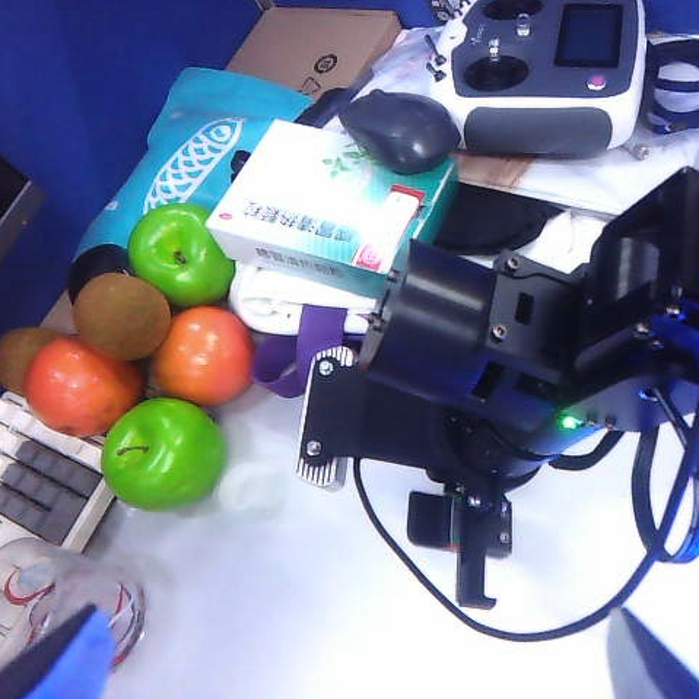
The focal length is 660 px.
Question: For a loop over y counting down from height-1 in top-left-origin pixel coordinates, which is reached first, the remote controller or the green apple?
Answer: the green apple

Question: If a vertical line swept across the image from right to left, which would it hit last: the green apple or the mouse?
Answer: the green apple

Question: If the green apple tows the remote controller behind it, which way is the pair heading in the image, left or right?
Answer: left

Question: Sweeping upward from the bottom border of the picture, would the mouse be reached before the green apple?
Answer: no

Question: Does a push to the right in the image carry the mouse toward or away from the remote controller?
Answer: toward

